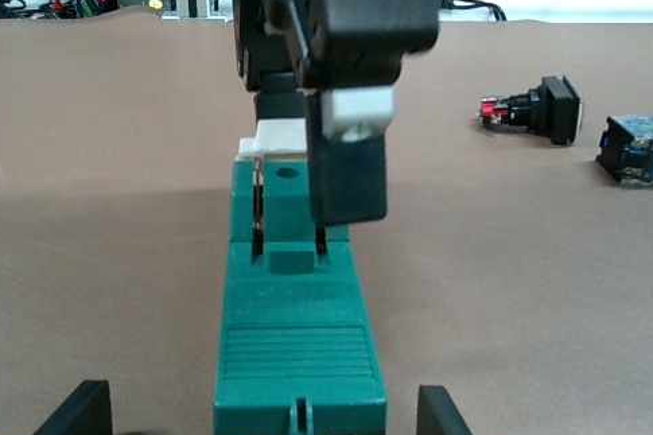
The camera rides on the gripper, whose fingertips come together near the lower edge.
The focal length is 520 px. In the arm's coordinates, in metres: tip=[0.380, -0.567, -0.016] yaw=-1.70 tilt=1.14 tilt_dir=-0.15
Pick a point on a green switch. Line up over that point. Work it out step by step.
Green switch: at (295, 345)
Where the gripper would land: (263, 414)
Error right in the picture: about 0.010 m
Error up in the picture: about -0.006 m, after correcting for the viewing angle (in raw pixels, the point is above the landing spot)
Picture right, in the arm's axes = (cos(yaw), sin(yaw)) = (cos(-1.70), sin(-1.70)) = (-0.129, -0.992)
Picture up, in the arm's axes = (-sin(yaw), cos(yaw)) = (0.992, -0.129)
Move = error right * picture right + error up * picture up = 0.010 * (-0.129, -0.992) + (-0.006) * (0.992, -0.129) = (-0.007, -0.009) m
Target = tip + move = (0.380, -0.567) + (-0.007, -0.009) = (0.373, -0.576) m
Distance to move = sqrt((-0.007)^2 + (-0.009)^2) = 0.011 m
Lined up before the move (within 0.02 m)? 0.011 < 0.02, so yes
